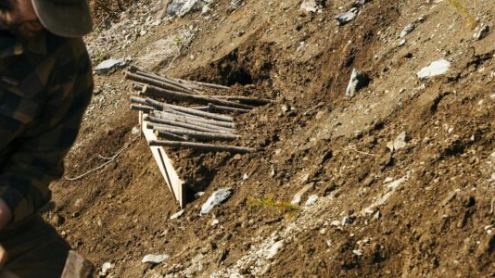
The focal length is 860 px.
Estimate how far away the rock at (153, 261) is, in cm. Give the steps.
Opposite edges: (141, 260), (168, 260)
True size ≈ 14.5 cm
Apparent size = 168 − 141 = 27 px
Depth = focal length × true size / apparent size = 860 × 14.5 / 27 = 461.9 cm
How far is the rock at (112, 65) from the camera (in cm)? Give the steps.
Opposite edges: (94, 71), (126, 61)
True size ≈ 31.1 cm
Apparent size = √((126 − 94)² + (71 − 61)²) = 34 px
Depth = focal length × true size / apparent size = 860 × 31.1 / 34 = 786.6 cm
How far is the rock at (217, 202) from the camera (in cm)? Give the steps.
Opposite edges: (199, 213), (232, 190)
True size ≈ 22.8 cm
Apparent size = √((232 − 199)² + (213 − 190)²) = 40 px
Depth = focal length × true size / apparent size = 860 × 22.8 / 40 = 490.2 cm
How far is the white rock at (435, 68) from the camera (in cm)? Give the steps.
Opposite edges: (416, 75), (450, 64)
True size ≈ 20.4 cm
Apparent size = √((450 − 416)² + (75 − 64)²) = 36 px
Depth = focal length × true size / apparent size = 860 × 20.4 / 36 = 487.3 cm
